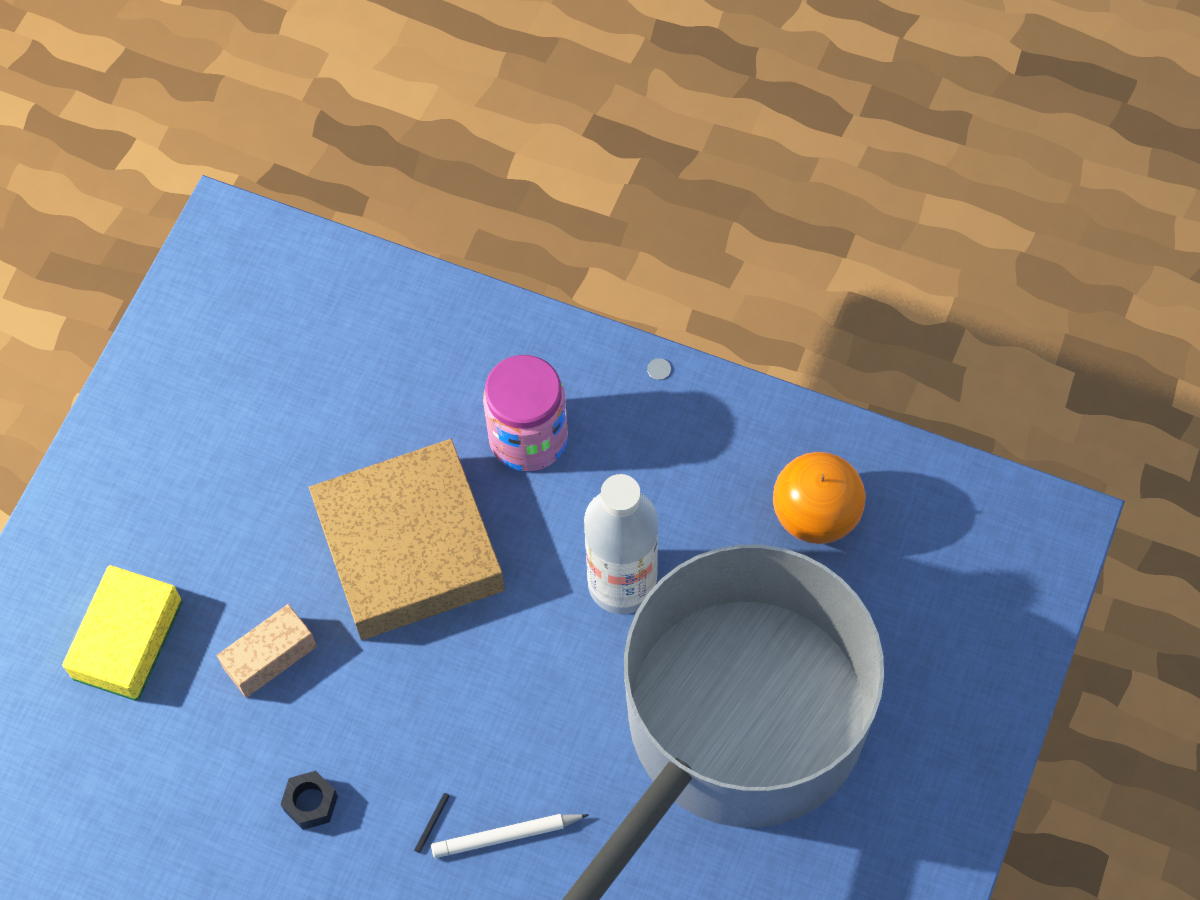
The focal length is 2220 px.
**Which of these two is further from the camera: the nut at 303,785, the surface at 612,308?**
surface at 612,308

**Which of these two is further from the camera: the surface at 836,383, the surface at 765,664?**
surface at 836,383

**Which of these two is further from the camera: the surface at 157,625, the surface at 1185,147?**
surface at 1185,147

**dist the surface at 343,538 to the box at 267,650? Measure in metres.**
0.11

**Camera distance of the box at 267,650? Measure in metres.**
1.80

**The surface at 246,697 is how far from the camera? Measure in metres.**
1.82

